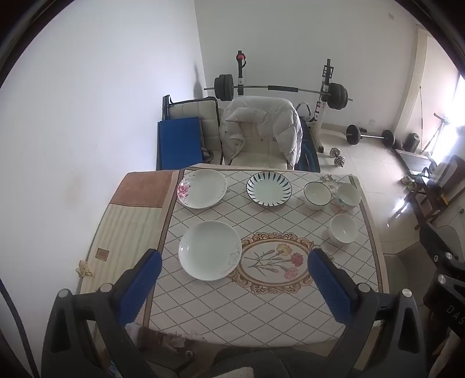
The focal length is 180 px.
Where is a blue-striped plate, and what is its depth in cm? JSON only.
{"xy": [270, 189], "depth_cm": 71.8}
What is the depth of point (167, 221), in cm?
66.0
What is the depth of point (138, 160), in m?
0.955
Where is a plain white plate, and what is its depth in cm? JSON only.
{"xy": [210, 247], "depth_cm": 58.4}
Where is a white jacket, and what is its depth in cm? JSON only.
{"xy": [275, 117], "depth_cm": 108.4}
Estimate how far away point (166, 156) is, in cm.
116.6
